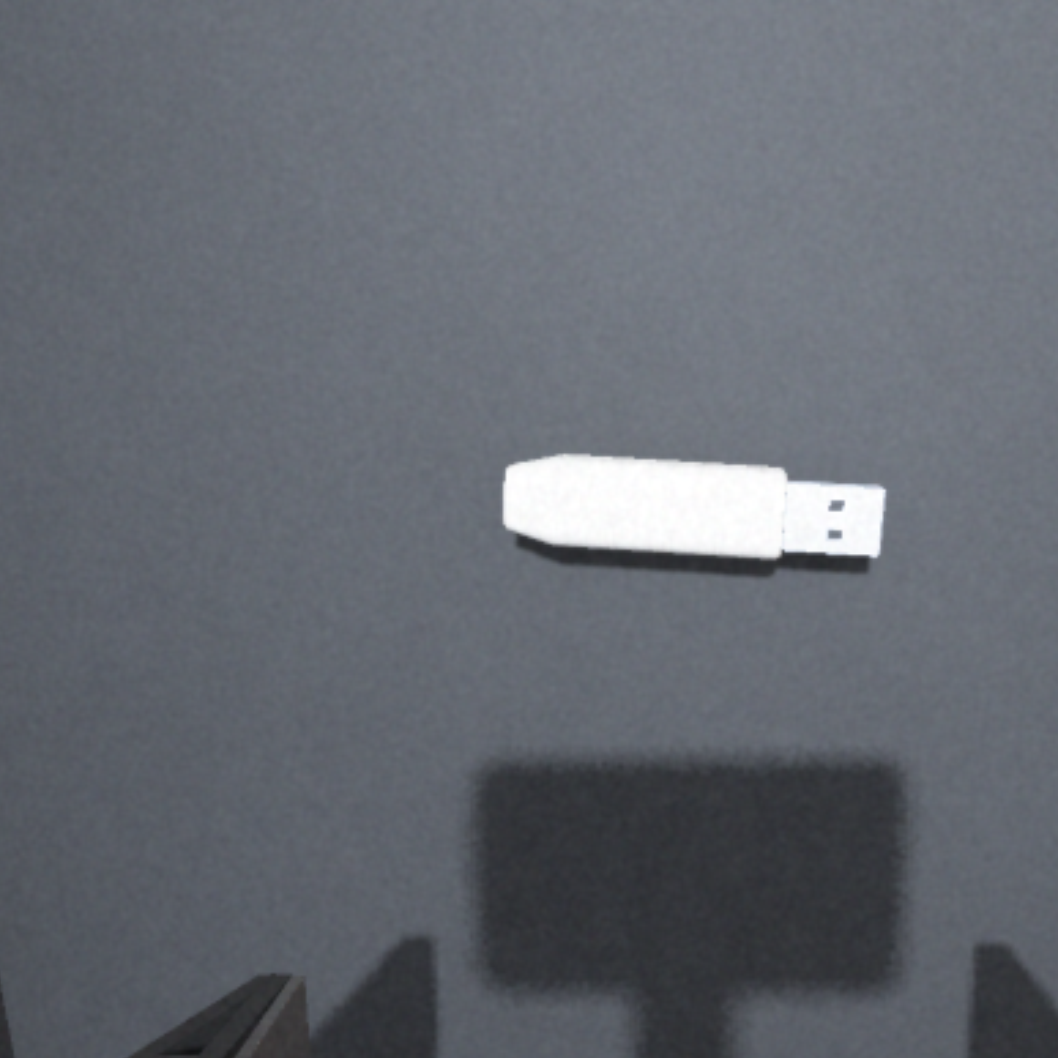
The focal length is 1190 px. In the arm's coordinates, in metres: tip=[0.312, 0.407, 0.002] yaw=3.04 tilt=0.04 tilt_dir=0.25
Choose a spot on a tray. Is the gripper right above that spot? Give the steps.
Tray: pixel (714, 783)
Where the gripper would land: (723, 825)
Gap right in the picture ≈ -0.001 m
Gap up in the picture ≈ 0.006 m
Picture right, in the arm's axes = (cos(yaw), sin(yaw)) = (cos(3.04), sin(3.04)) = (-0.995, 0.101)
Picture up, in the arm's axes = (-sin(yaw), cos(yaw)) = (-0.101, -0.995)
Move = gap right × picture right + gap up × picture up = -0.001 × (-0.995, 0.101) + 0.006 × (-0.101, -0.995) = (0.000, -0.006) m
Target = tip + move = (0.312, 0.407) + (0.000, -0.006) = (0.312, 0.401) m
Distance to move = √(0.000² + (-0.006)²) = 0.006 m
Lined up (within 0.02 m)? 0.006 < 0.02, so yes
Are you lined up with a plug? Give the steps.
Plug: pixel (687, 507)
Where the gripper would land: (723, 825)
Gap right in the picture ≈ -0.004 m
Gap up in the picture ≈ 0.045 m
Picture right, in the arm's axes = (cos(yaw), sin(yaw)) = (cos(3.04), sin(3.04)) = (-0.995, 0.101)
Picture up, in the arm's axes = (-sin(yaw), cos(yaw)) = (-0.101, -0.995)
Move = gap right × picture right + gap up × picture up = -0.004 × (-0.995, 0.101) + 0.045 × (-0.101, -0.995) = (-0.001, -0.045) m
Target = tip + move = (0.312, 0.407) + (-0.001, -0.045) = (0.311, 0.362) m
Distance to move = √((-0.001)² + (-0.045)²) = 0.045 m
Lined up (within 0.02 m)? 0.045 ≥ 0.02, so no
